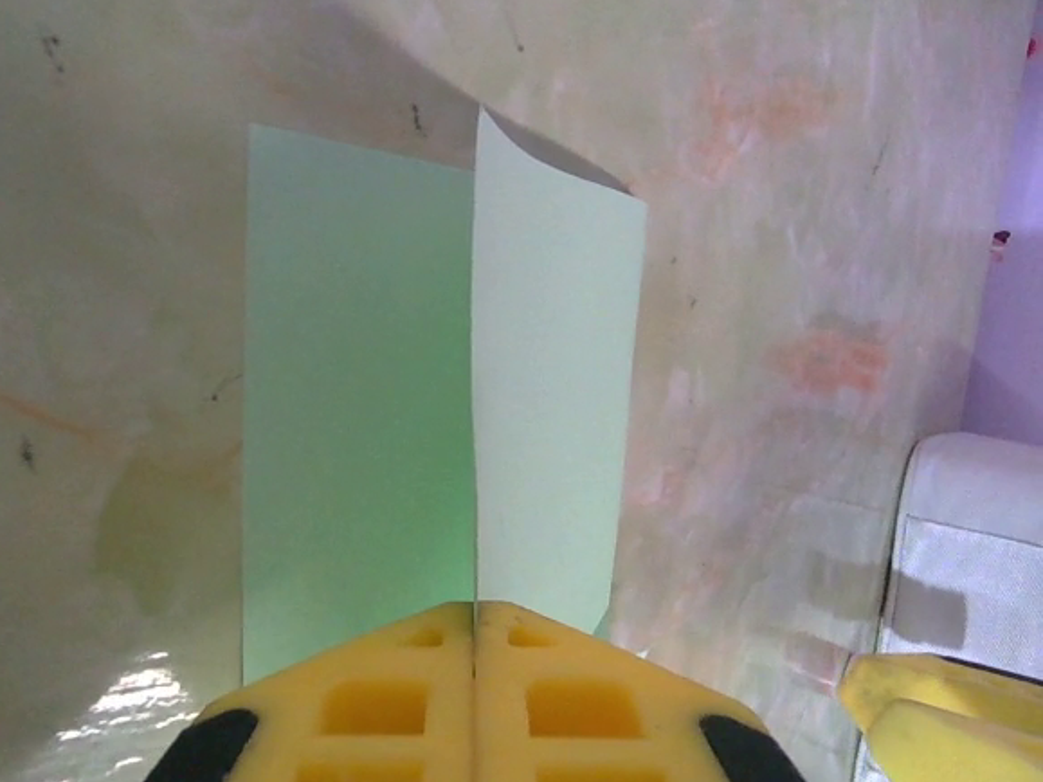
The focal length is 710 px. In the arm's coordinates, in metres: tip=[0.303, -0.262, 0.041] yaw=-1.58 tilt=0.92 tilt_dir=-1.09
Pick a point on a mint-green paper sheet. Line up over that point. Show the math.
Mint-green paper sheet: pixel (420, 292)
Spot straight below the gripper: (348, 545)
Offset right in the picture ≈ 0.015 m
Offset up in the picture ≈ 0.040 m
Picture right, in the arm's axes = (cos(yaw), sin(yaw)) = (cos(-1.58), sin(-1.58)) = (-0.009, -1.000)
Picture up, in the arm's axes = (-sin(yaw), cos(yaw)) = (1.000, -0.009)
Move = offset right × picture right + offset up × picture up = 0.015 × (-0.009, -1.000) + 0.040 × (1.000, -0.009) = (0.040, -0.015) m
New position = tip + move = (0.303, -0.262) + (0.040, -0.015) = (0.343, -0.277) m
Length of the move = √(0.040² + (-0.015)²) = 0.043 m
Lined up already (within 0.02 m)? 0.043 ≥ 0.02, so no
